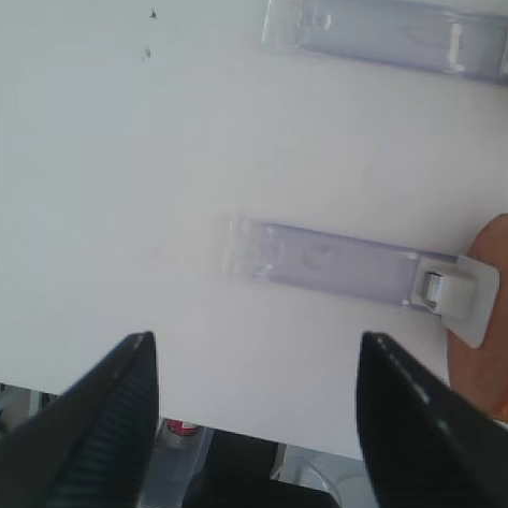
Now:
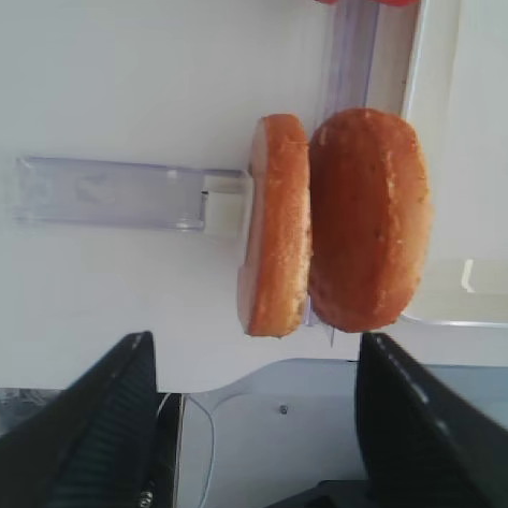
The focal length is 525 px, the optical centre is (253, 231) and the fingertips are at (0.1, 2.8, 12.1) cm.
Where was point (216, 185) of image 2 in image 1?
[437, 267]
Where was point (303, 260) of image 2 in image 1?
out of view
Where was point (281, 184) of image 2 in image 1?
out of view
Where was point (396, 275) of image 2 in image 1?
out of view
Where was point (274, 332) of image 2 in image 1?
out of view
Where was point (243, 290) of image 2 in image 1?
[470, 369]
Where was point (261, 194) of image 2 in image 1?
out of view
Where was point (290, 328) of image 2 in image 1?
out of view
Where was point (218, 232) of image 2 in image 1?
[447, 312]
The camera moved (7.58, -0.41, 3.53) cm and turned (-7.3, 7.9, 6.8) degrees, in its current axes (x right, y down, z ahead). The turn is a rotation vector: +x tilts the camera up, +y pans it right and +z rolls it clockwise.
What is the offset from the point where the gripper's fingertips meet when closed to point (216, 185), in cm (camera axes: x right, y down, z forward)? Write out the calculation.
In image 1: (437, 267)
Lens distortion: small
Corrected for the turn = (437, 267) rotated by (7.3, -7.9, -6.8) degrees = (358, 183)
Disparity in x = 358 - 216 = 142 px
Pixels from centre = 358 - 253 = 105 px
Depth = (focal length × move right - pixels from centre × move ahead) / disparity = (525 × 7.58 - 105 × 3.53) / 142 = (3979.5 - 370.65) / 142 = 3608.85 / 142 = 25.4 cm
Right of the camera = (x - centre x) × depth / focal length = (216 - 253) × 25.4 / 525 = -1.8 cm
Down from the camera = (y - centre y) × depth / focal length = (185 - 231) × 25.4 / 525 = -2.2 cm
Offset = (right, down, depth) - fingertips = (-1.8, -2.2, 25.4) - (0.1, 2.8, 12.1) = (-1.9, -5.0, 13.3) cm
Between the fingers? no
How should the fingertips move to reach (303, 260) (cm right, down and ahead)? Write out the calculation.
In image 1: out of view, so can't triangulate
Depth by eye ≈ 18.1 cm
Right of the camera = (x - centre x) × depth / focal length = (303 - 253) × 18.1 / 525 = 1.7 cm
Down from the camera = (y - centre y) × depth / focal length = (260 - 231) × 18.1 / 525 = 1.0 cm
Offset = (right, down, depth) - fingertips = (1.7, 1.0, 18.1) - (0.1, 2.8, 12.1) = (1.6, -1.8, 6.0) cm
Between the fingers? no
